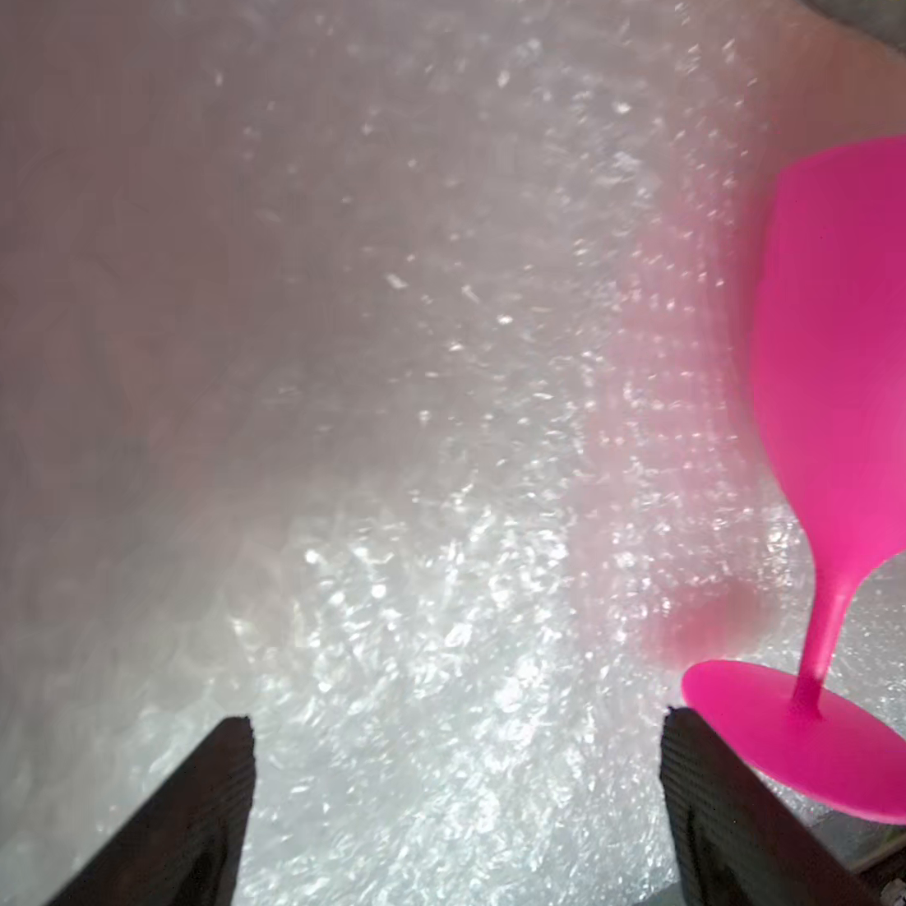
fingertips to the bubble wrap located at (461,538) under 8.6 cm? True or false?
True.
